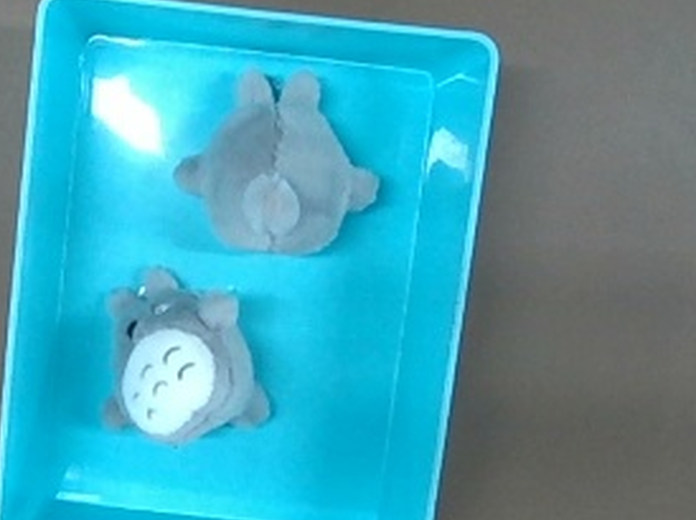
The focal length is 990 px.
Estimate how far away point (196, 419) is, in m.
0.567
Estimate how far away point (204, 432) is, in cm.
63.8
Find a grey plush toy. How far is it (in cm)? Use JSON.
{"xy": [275, 176], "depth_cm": 52.6}
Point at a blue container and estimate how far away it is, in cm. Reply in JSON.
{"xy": [308, 506], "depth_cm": 64.4}
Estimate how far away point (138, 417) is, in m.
0.573
